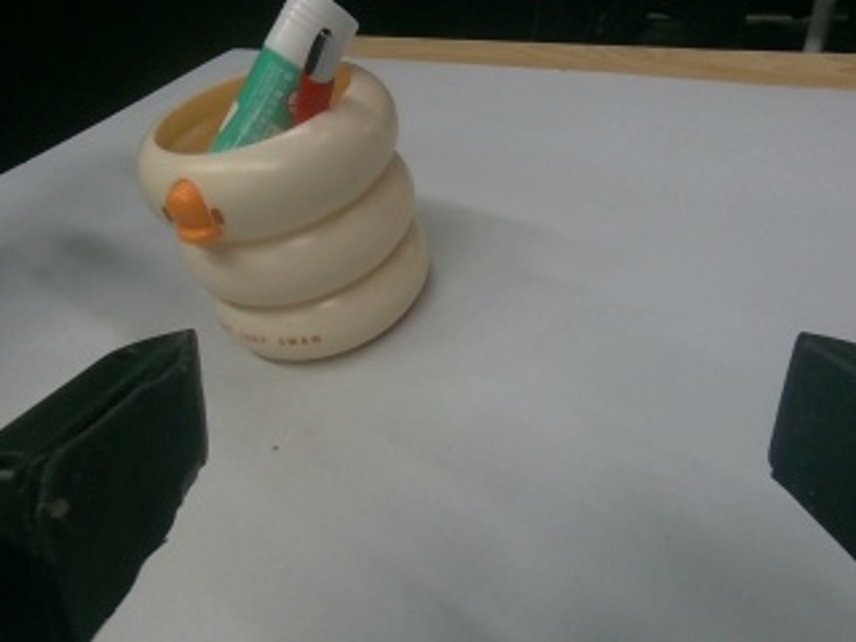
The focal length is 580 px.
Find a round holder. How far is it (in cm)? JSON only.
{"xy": [287, 209], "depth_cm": 19.8}
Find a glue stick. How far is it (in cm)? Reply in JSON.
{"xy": [260, 116], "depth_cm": 20.0}
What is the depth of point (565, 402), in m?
0.214
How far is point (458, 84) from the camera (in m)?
0.444
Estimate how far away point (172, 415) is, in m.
0.075
